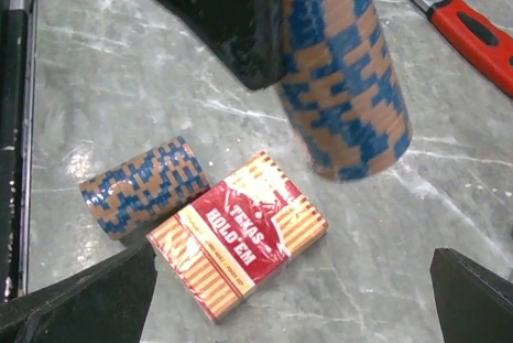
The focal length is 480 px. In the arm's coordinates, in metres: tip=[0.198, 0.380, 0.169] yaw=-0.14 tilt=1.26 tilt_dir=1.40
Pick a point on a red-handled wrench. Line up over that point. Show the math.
Red-handled wrench: pixel (487, 46)
Where the gripper would land: (279, 325)
Offset right in the image ≈ 0.151 m
Offset up in the image ≈ 0.204 m
Image right, in the arm's axes = (cos(yaw), sin(yaw)) = (cos(-0.14), sin(-0.14)) = (0.990, -0.140)
Image up, in the arm's axes = (-sin(yaw), cos(yaw)) = (0.140, 0.990)
Move = offset right × image right + offset up × image up = 0.151 × (0.990, -0.140) + 0.204 × (0.140, 0.990) = (0.178, 0.181) m
Goal = tip + move = (0.198, 0.380) + (0.178, 0.181) = (0.376, 0.561) m
Length of the move = √(0.178² + 0.181²) = 0.254 m
Lined up already (within 0.02 m)? 0.254 ≥ 0.02, so no
